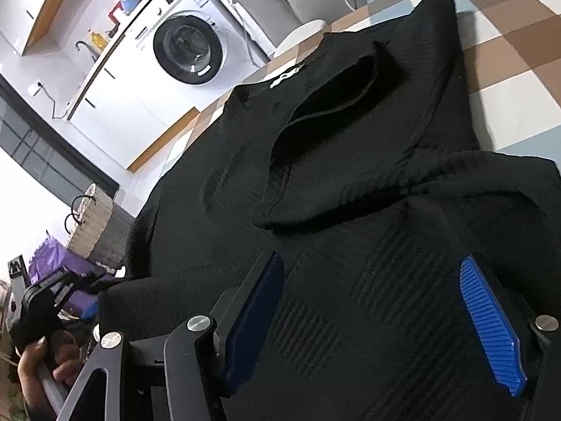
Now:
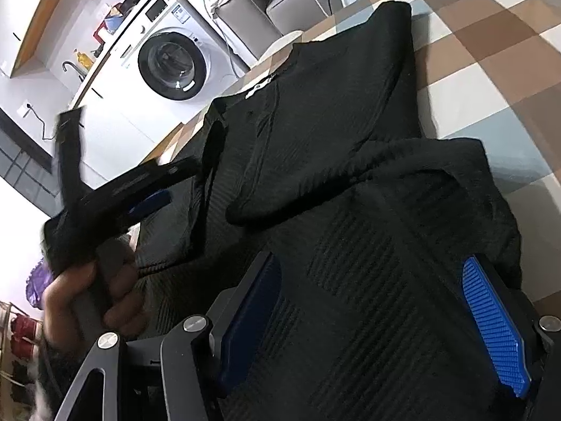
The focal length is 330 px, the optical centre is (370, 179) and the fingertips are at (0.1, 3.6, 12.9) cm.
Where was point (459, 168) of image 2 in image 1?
[538, 192]
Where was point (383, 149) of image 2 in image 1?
[441, 161]
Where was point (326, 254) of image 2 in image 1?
[374, 274]
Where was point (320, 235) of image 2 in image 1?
[367, 252]
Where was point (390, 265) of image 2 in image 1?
[447, 291]
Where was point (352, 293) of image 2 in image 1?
[403, 319]
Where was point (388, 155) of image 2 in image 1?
[447, 168]
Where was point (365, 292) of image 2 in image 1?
[419, 318]
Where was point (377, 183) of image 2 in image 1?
[435, 199]
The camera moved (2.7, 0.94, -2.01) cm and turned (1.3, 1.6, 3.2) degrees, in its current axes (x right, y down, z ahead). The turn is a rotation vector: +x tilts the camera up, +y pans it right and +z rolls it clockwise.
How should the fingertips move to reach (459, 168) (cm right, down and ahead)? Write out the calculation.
Match in image 1: (538, 192)
Lens distortion: too large to triangulate
Depth by eye ≈ 15.9 cm
Right of the camera = (x − centre x) × depth / focal length = (459 − 370) × 15.9 / 330 = 4.3 cm
Down from the camera = (y − centre y) × depth / focal length = (168 − 179) × 15.9 / 330 = -0.5 cm
From the fingertips = (right, down, depth) − fingertips = (4.3, -0.5, 15.9) − (0.1, 3.6, 12.9) = (4.2, -4.1, 3.0) cm
Would the fingertips close on that exact spot? no
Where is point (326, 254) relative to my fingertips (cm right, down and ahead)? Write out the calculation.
Match in image 1: (374, 274)
Lens distortion: small
Corrected for the turn = (374, 274) rotated by (-1.3, -1.6, -3.2) degrees = (370, 282)
Parallax in x = 370 − 326 = 44 px
Pixels from centre = 370 − 370 = 0 px
Depth = (focal length × move right − pixels from centre × move ahead) / parallax = (330 × 2.7 − 0 × (-2.01)) / 44 = (891 − 0) / 44 = 891 / 44 = 20.2 cm
Right of the camera = (x − centre x) × depth / focal length = (326 − 370) × 20.2 / 330 = -2.7 cm
Down from the camera = (y − centre y) × depth / focal length = (254 − 179) × 20.2 / 330 = 4.6 cm
From the fingertips = (right, down, depth) − fingertips = (-2.7, 4.6, 20.2) − (0.1, 3.6, 12.9) = (-2.8, 1.0, 7.3) cm
Would the fingertips close on that exact spot? no
